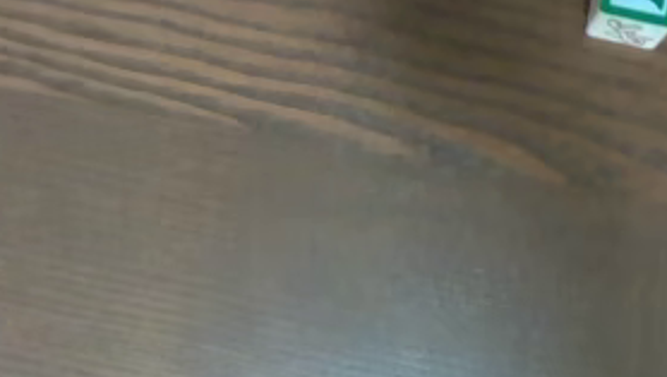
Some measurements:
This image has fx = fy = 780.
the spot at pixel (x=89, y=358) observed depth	337 millimeters
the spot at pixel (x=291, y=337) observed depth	325 millimeters
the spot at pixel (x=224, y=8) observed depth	344 millimeters
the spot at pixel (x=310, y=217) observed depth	329 millimeters
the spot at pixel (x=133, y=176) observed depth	342 millimeters
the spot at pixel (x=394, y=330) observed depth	319 millimeters
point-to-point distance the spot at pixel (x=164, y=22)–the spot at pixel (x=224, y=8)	26 millimeters
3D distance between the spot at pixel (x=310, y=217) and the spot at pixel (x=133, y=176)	75 millimeters
